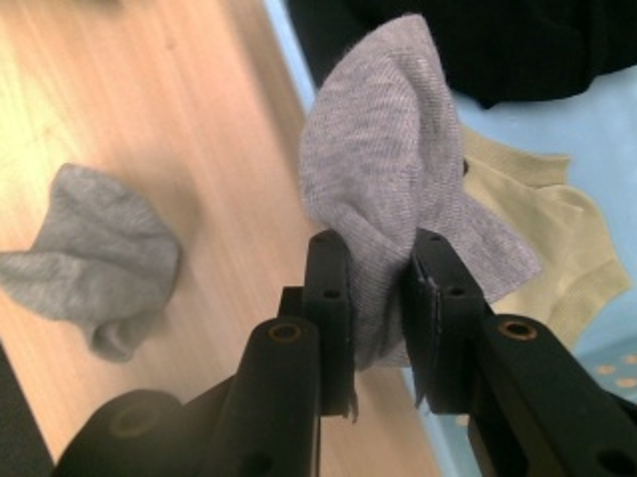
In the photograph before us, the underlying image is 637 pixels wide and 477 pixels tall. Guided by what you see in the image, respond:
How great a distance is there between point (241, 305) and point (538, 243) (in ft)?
0.52

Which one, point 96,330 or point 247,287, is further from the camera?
point 247,287

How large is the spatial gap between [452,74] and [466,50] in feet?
0.04

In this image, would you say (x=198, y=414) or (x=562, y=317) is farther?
(x=562, y=317)

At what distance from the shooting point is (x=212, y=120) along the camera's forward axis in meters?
0.24

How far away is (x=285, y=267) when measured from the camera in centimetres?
23.8

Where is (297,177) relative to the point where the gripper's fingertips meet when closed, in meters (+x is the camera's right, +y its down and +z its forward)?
(-0.025, -0.039, 0.124)

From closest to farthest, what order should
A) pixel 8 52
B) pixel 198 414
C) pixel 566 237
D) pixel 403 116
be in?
pixel 198 414
pixel 403 116
pixel 566 237
pixel 8 52

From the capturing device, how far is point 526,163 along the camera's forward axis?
224 millimetres

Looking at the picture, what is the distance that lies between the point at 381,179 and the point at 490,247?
5.2cm

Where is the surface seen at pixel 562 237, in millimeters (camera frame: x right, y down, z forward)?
(121, -1, 210)

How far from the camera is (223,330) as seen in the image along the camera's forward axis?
0.790 feet

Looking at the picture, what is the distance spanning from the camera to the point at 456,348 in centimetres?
7.5

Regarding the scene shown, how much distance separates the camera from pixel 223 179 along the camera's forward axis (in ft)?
0.78

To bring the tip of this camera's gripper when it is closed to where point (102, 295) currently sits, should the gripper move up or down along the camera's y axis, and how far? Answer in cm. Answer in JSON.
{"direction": "down", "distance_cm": 1.9}

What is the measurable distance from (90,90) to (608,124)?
0.921 feet

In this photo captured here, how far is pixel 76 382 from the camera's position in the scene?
24.6 cm

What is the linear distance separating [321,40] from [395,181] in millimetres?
144

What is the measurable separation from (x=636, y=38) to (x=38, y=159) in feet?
1.04

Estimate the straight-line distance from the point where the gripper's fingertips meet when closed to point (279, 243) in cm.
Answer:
13.0

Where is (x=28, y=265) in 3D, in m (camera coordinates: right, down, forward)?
(-0.134, 0.012, 0.205)

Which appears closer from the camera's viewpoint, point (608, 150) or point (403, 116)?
point (403, 116)

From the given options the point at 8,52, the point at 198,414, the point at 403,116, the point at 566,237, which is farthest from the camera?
the point at 8,52

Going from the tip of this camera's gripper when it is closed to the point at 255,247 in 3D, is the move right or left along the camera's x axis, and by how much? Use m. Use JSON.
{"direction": "left", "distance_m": 0.047}

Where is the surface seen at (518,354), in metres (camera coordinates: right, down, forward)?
(0.030, 0.017, 0.063)

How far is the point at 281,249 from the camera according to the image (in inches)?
9.36

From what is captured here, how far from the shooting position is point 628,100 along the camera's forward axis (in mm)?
225
